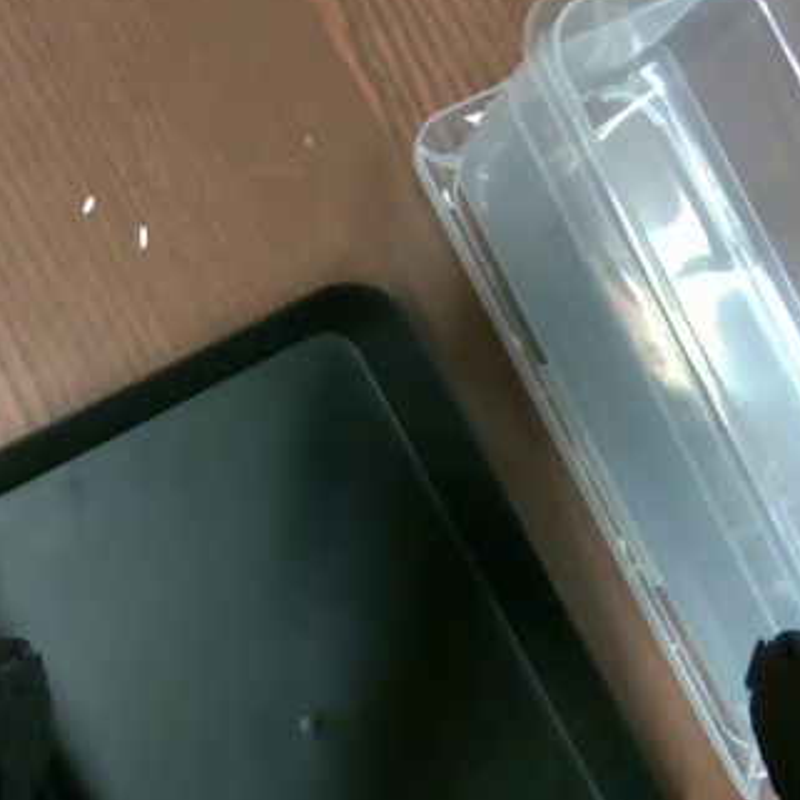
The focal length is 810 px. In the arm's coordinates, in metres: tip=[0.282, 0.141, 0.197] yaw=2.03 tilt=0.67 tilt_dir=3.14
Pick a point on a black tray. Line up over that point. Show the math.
Black tray: at (238, 594)
Spot straight below the gripper: (200, 559)
Error right in the picture ≈ 0.013 m
Error up in the picture ≈ -0.012 m
Picture right, in the arm's axes = (cos(yaw), sin(yaw)) = (cos(2.03), sin(2.03)) = (-0.443, 0.896)
Picture up, in the arm's axes = (-sin(yaw), cos(yaw)) = (-0.896, -0.443)
Move = error right · picture right + error up · picture up = 0.013 · (-0.443, 0.896) + (-0.012) · (-0.896, -0.443) = (0.005, 0.017) m
New position = tip + move = (0.282, 0.141) + (0.005, 0.017) = (0.287, 0.158) m
Distance to move = √(0.005² + 0.017²) = 0.018 m
Lined up before moving (within 0.02 m)? 0.018 < 0.02, so yes
